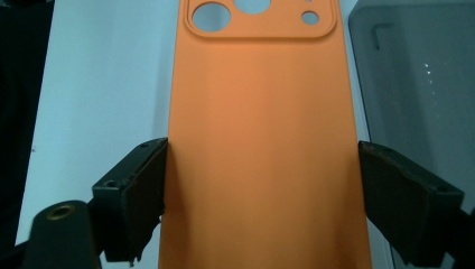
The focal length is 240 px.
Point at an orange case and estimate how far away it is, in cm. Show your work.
Position in the image: (264, 211)
Edges: (169, 134), (354, 134)
Size in pixels = 354 − 169 = 185 px
Actual size ≈ 6.3 cm
Depth = focal length × actual size ÷ size in pixels = 240 × 6.3 ÷ 185 = 8.2 cm
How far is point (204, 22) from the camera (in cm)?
19.0
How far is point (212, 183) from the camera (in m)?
0.079
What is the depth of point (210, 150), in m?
0.081
